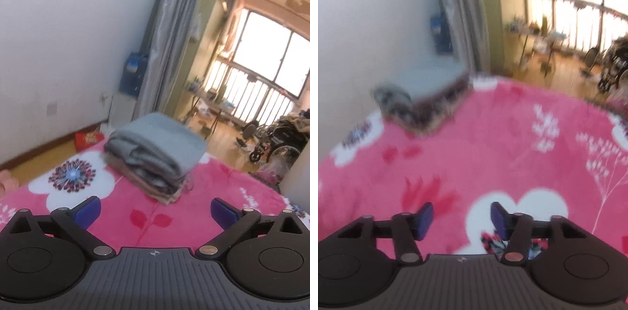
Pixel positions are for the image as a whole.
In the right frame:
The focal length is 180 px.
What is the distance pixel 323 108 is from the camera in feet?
2.766

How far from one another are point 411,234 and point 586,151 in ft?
1.378

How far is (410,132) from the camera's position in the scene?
459 mm

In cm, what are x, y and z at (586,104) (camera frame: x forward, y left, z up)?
(47.4, -36.8, 16.6)

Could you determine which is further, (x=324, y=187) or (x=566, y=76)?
(x=566, y=76)

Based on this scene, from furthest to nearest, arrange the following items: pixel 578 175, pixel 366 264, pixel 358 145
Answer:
pixel 358 145 > pixel 578 175 > pixel 366 264

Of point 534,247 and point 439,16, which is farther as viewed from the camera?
point 439,16

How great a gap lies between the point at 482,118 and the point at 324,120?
44.29 inches

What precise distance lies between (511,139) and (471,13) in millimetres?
1300

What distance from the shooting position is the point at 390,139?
45.3 cm

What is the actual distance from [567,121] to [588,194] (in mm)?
217

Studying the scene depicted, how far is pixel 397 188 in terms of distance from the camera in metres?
0.347

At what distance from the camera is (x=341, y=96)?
0.925m

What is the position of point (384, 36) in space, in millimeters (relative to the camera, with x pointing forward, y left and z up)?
(966, 635, 886)

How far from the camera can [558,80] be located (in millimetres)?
1603

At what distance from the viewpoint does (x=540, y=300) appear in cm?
3.5

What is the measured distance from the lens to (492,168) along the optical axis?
0.362m

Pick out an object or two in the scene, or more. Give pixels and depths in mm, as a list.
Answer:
- blanket (488, 167): 366 mm
